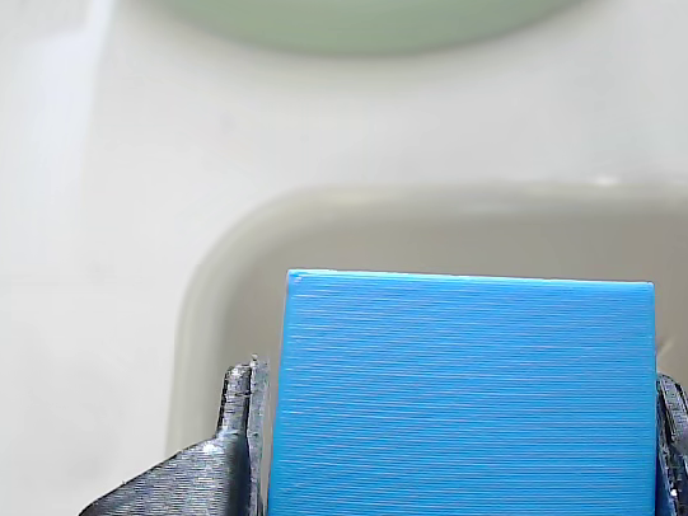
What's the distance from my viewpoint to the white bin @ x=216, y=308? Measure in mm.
Roughly 367 mm from the viewpoint.

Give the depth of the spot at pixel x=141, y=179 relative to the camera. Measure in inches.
Estimated at 15.9 in.

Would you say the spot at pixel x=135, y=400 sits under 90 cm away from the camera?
yes

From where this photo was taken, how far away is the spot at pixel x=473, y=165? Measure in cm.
Maybe 38.4 cm.

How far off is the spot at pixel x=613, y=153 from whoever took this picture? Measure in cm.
The camera is 37.8 cm from the spot at pixel x=613, y=153.

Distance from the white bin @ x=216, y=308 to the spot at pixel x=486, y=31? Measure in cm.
Somewhere around 19.1 cm.

